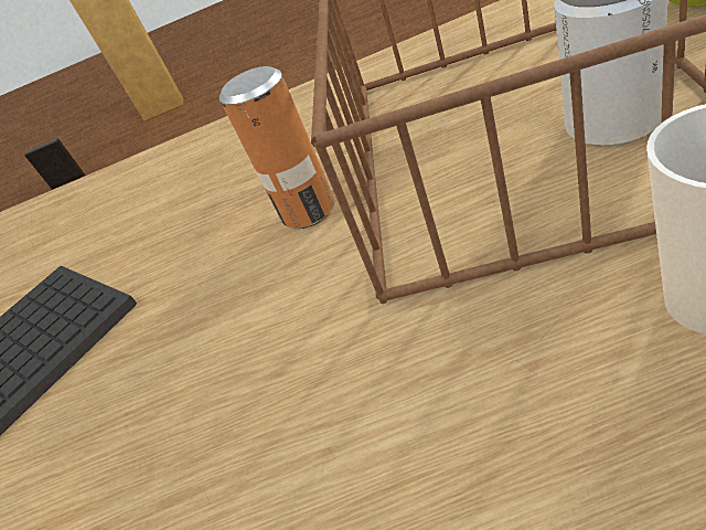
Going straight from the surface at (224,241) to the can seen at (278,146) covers thirteen centimetres.
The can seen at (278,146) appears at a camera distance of forty-six centimetres.
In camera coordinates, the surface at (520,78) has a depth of thirty-one centimetres.
